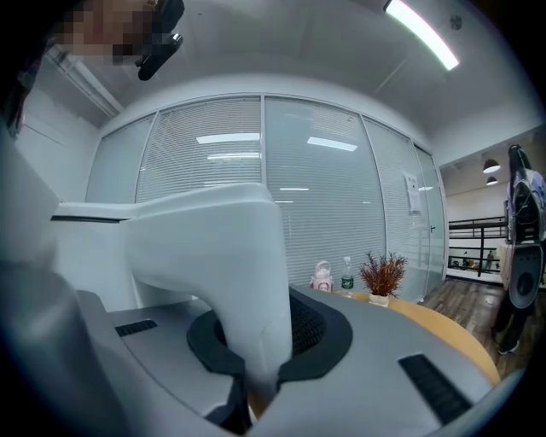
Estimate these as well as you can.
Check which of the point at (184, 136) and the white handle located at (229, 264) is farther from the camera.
point at (184, 136)
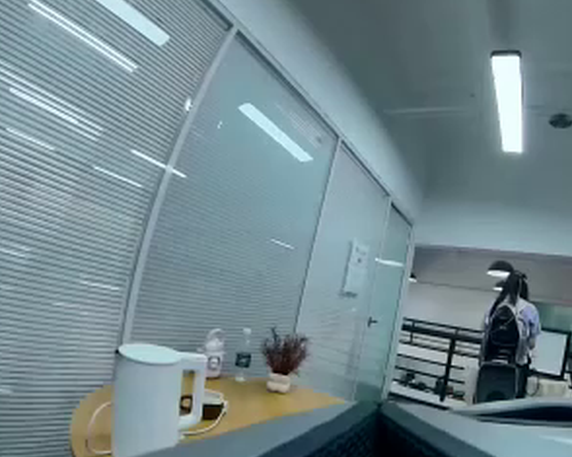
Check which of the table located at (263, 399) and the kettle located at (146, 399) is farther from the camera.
table
